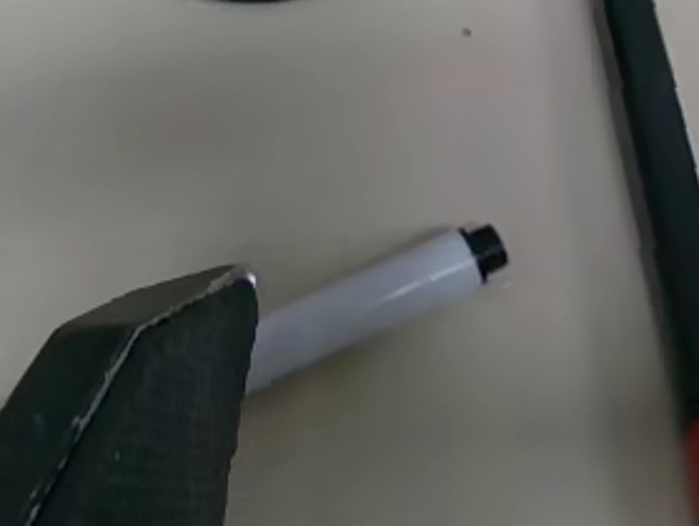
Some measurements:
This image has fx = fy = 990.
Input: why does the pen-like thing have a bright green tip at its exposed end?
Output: the exposed end is actually black, not green.
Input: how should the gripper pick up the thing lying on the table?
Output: grip gently across its barrel
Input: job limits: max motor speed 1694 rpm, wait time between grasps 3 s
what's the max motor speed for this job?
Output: 1694 rpm
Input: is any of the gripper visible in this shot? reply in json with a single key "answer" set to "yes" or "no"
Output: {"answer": "yes"}
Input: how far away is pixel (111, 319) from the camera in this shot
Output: 8.4 centimetres
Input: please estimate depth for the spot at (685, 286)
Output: 14.0 centimetres
